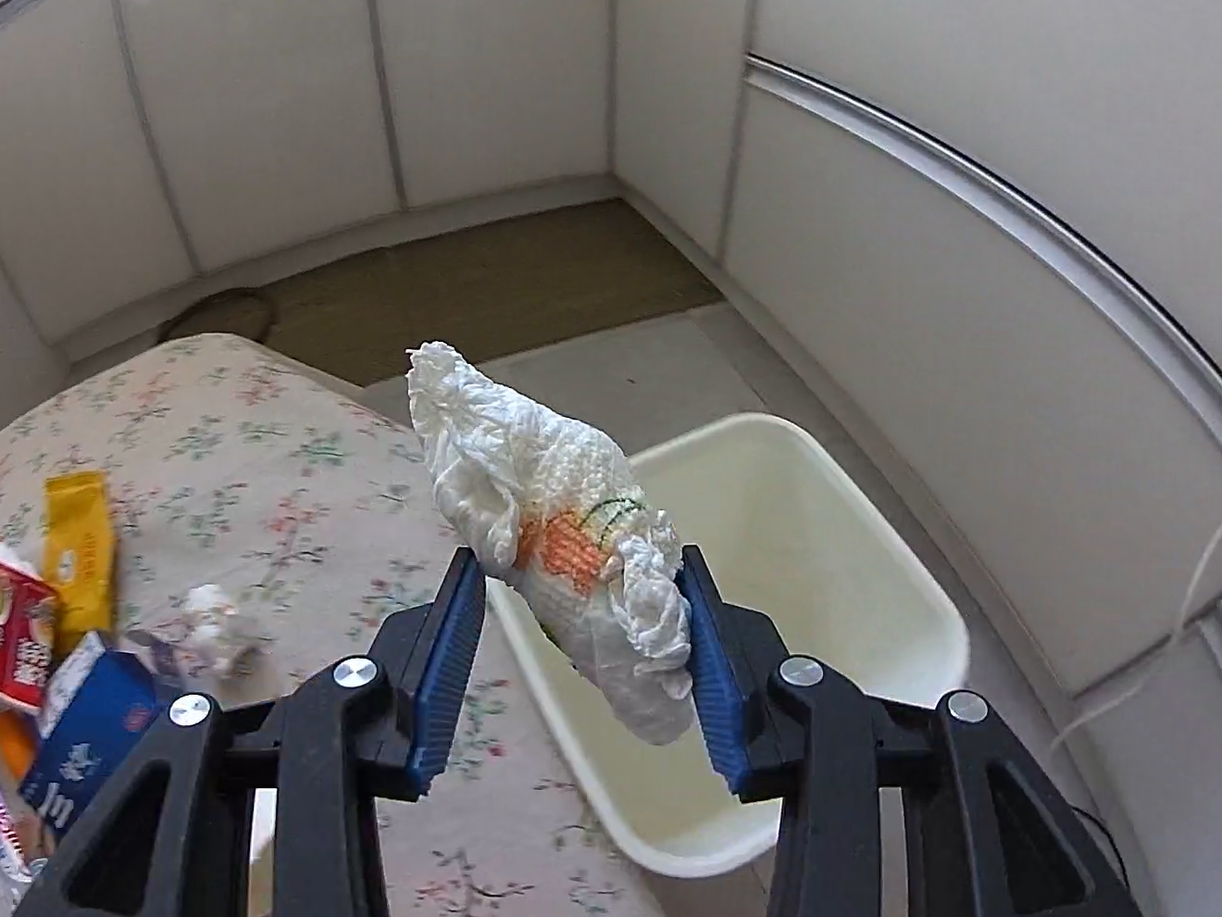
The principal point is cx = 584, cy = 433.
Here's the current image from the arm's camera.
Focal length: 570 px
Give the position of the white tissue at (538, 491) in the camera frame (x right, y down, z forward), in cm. [-0.7, 1.3, 11.3]
